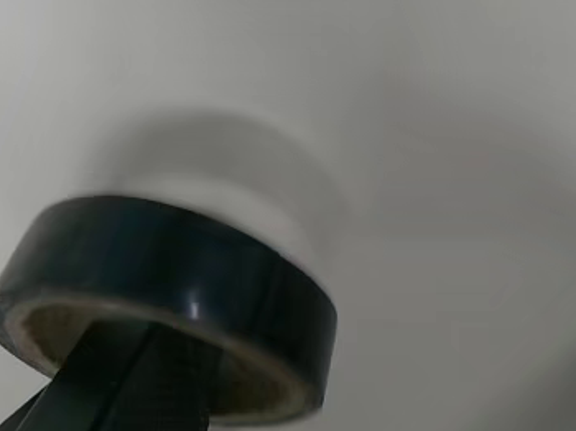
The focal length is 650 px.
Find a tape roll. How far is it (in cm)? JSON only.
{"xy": [193, 287], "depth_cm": 7.1}
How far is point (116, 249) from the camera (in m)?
0.071
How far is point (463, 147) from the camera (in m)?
0.096
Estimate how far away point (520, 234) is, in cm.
9.8
